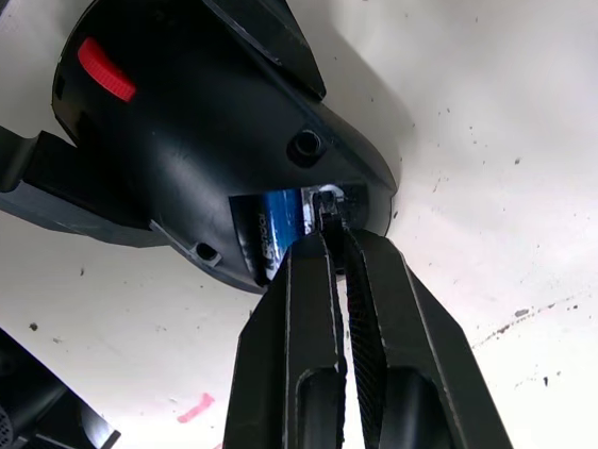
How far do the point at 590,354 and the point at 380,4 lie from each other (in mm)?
133

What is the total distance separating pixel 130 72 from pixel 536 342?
152mm

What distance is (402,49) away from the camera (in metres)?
0.116

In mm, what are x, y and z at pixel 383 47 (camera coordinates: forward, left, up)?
(116, -24, 50)

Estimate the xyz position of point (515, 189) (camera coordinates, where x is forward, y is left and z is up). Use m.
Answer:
(0.126, -0.065, 0.010)

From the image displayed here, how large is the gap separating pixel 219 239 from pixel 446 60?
80mm

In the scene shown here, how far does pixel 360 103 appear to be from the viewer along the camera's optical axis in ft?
0.400

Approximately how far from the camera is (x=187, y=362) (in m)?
0.166

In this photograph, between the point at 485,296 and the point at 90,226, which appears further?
the point at 485,296

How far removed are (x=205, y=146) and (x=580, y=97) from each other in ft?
0.339

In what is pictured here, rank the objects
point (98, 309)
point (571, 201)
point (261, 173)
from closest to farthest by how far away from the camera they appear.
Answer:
1. point (261, 173)
2. point (571, 201)
3. point (98, 309)

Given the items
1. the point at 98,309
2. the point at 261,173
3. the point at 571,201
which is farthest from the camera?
the point at 98,309

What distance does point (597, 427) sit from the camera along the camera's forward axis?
0.504 feet

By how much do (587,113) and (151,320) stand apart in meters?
0.159

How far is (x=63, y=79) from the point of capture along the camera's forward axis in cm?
11.3

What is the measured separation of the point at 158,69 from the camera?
0.102 meters

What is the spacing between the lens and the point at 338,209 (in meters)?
0.112

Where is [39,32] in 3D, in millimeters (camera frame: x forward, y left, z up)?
(126, 81, 60)

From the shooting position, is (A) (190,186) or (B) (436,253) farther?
(B) (436,253)

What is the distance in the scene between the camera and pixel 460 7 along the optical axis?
0.361 ft

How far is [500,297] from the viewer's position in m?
0.139

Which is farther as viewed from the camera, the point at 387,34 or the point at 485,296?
the point at 485,296

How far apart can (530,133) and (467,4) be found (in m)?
0.040
